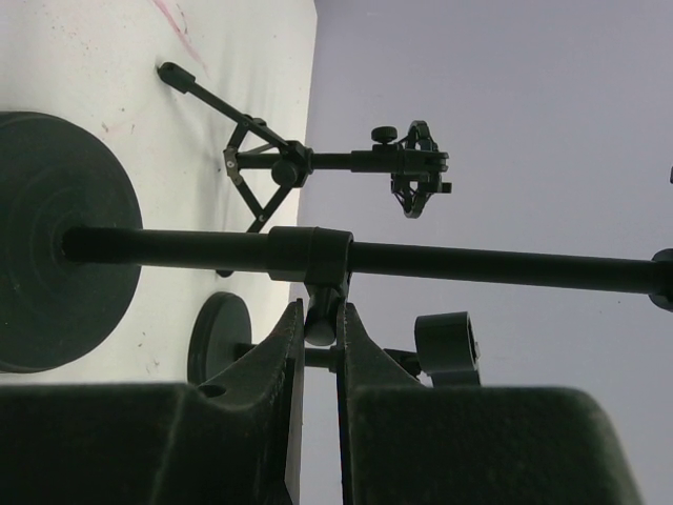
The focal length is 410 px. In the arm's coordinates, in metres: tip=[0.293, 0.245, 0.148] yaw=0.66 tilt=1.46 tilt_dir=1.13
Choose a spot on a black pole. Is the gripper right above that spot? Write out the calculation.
Black pole: pixel (602, 274)
Going straight down, the gripper lands at: (16, 291)
Gap right in the picture ≈ 0.012 m
Gap up in the picture ≈ 0.014 m
Picture right, in the arm's axes = (cos(yaw), sin(yaw)) = (cos(0.66), sin(0.66)) = (0.790, 0.613)
Picture up, in the arm's axes = (-sin(yaw), cos(yaw)) = (-0.613, 0.790)
Move = gap right × picture right + gap up × picture up = 0.012 × (0.790, 0.613) + 0.014 × (-0.613, 0.790) = (0.001, 0.018) m
Target = tip + move = (0.293, 0.245) + (0.001, 0.018) = (0.294, 0.263) m
Distance to move = √(0.001² + 0.018²) = 0.018 m
Lined up (within 0.02 m)? 0.018 < 0.02, so yes
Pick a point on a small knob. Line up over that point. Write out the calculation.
Small knob: pixel (384, 134)
Going straight down, the gripper lands at: (16, 291)
Gap right in the picture ≈ 0.228 m
Gap up in the picture ≈ 0.034 m
Picture right, in the arm's axes = (cos(yaw), sin(yaw)) = (cos(0.66), sin(0.66)) = (0.790, 0.613)
Picture up, in the arm's axes = (-sin(yaw), cos(yaw)) = (-0.613, 0.790)
Move = gap right × picture right + gap up × picture up = 0.228 × (0.790, 0.613) + 0.034 × (-0.613, 0.790) = (0.159, 0.167) m
Target = tip + move = (0.293, 0.245) + (0.159, 0.167) = (0.452, 0.412) m
Distance to move = √(0.159² + 0.167²) = 0.231 m
Lined up already (within 0.02 m)? 0.231 ≥ 0.02, so no
